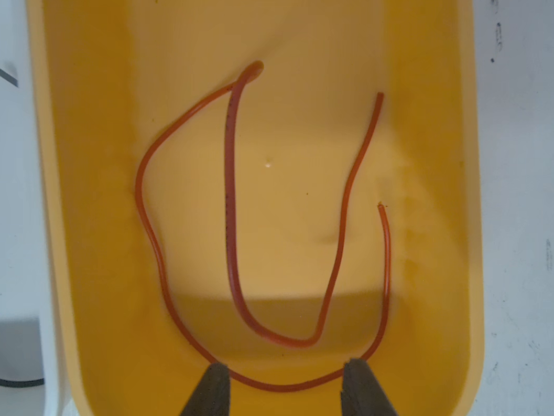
Q1. depth from camera for point (2, 114)
Options: 0.188 m | 0.418 m | 0.623 m | 0.280 m
A1. 0.188 m

Q2. depth from camera for point (101, 193)
Options: 0.319 m | 0.160 m
A2. 0.160 m

Q3. depth from camera for point (478, 339)
Options: 0.086 m | 0.136 m
A3. 0.136 m

Q4. depth from camera for point (459, 402)
Options: 0.536 m | 0.138 m | 1.055 m | 0.272 m
A4. 0.138 m

Q5. depth from camera for point (7, 395)
Options: 0.136 m | 0.196 m
A5. 0.196 m

Q6. depth from camera for point (335, 13)
Options: 0.374 m | 0.176 m
A6. 0.176 m

